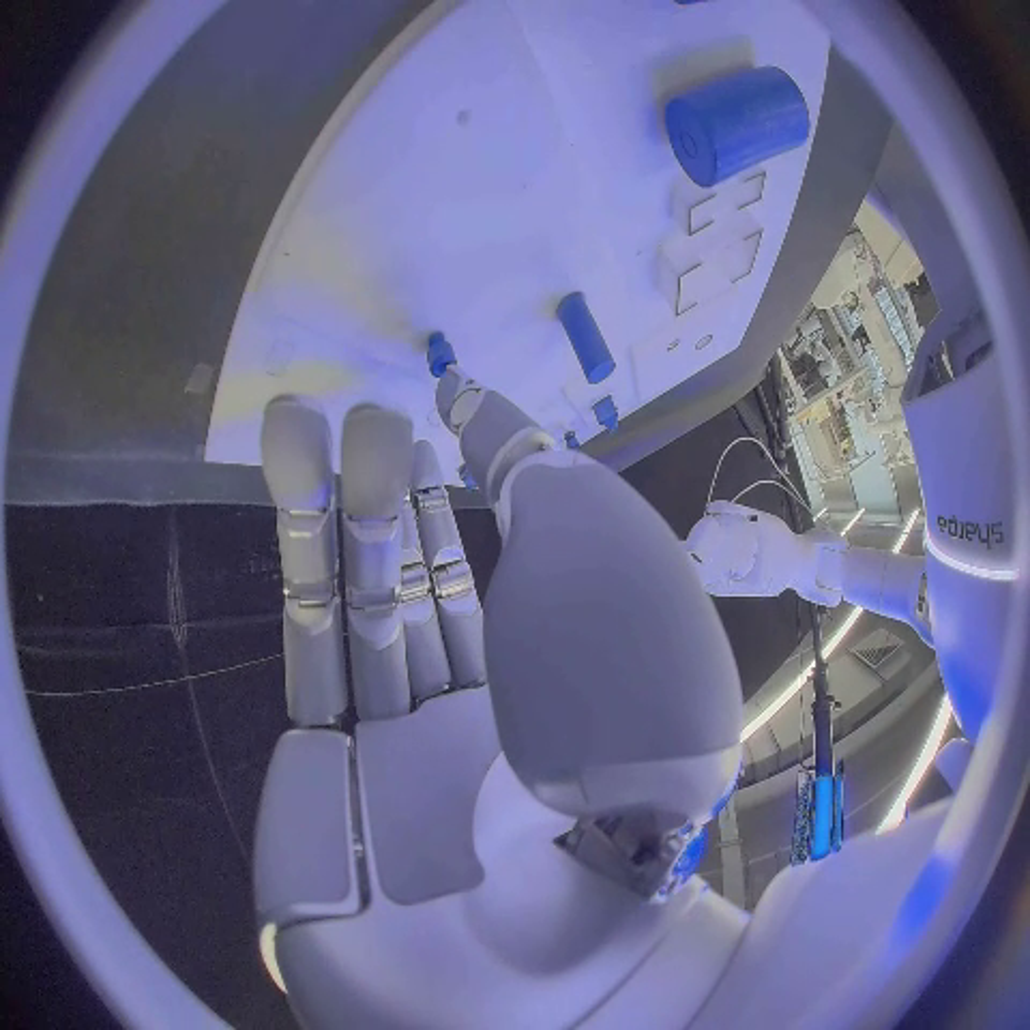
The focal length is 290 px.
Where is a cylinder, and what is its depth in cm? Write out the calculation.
Pixel: (595, 359)
Endpoints: (565, 296), (604, 377)
Apparent size = √((604 − 565)² + (377 − 296)²) = 90 px
Physical size ≈ 4.3 cm
Distance = focal length × physical size ÷ apparent size = 290 × 4.3 ÷ 90 = 13.9 cm
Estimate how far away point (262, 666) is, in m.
0.48
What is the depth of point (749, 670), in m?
0.83
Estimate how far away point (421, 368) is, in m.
0.16
